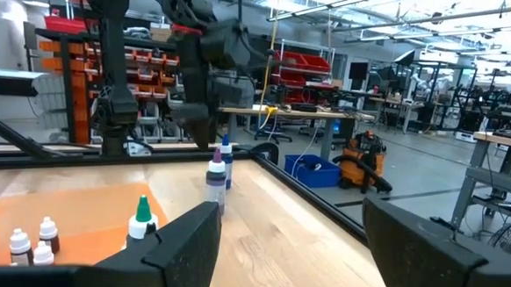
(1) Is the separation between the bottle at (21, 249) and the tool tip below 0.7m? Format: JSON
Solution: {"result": true}
